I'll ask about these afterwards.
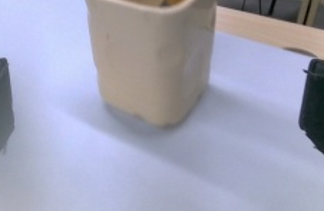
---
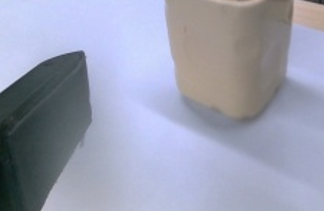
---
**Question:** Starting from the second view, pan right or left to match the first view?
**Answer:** right

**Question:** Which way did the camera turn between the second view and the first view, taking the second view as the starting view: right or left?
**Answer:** right

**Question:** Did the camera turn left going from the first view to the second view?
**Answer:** yes

